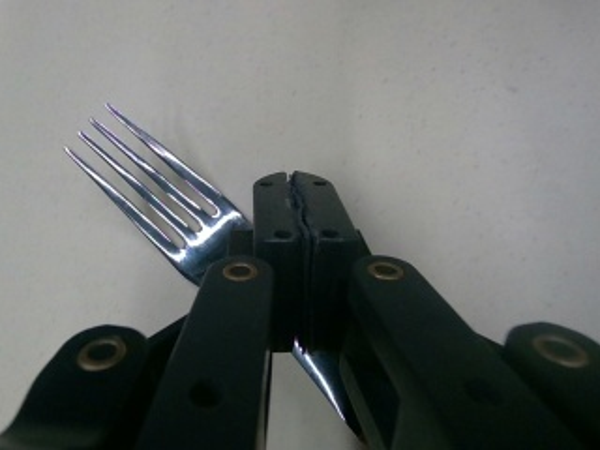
Determine whether the spot at pixel <274, 57> is located at a distance greater than 8 cm from the camera. Return JSON.

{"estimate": true}

Please compute the straight-line distance between the fork at <164, 201> and the spot at pixel <274, 57>. Report lengths in centimeters. Roughly is fine. Return JSON.

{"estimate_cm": 6}

Where along the depth axis is the fork at <164, 201>, counting from the camera? Report lengths in centimeters. Roughly is fine. Return JSON.

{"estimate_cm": 12}

Could you work out the distance between the spot at pixel <38, 420> and the spot at pixel <494, 227>? Report lengths in centimeters. Roughly is fine. Return JSON.

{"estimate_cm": 10}

Guess how far the spot at pixel <494, 227> is from the lens. Report lengths in centimeters. Roughly is fine. Return JSON.

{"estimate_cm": 10}

Is the spot at pixel <51, 177> or the spot at pixel <205, 257> the nearer one? Return JSON.

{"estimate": "spot at pixel <205, 257>"}

22 cm: is the spot at pixel <250, 214> farther than that from the camera? Return JSON.

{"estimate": false}

Compute the norm of the vector from the spot at pixel <150, 47> to the spot at pixel <250, 214>. Report lengths in centimeters. Roughly is fine. Return JSON.

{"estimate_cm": 8}

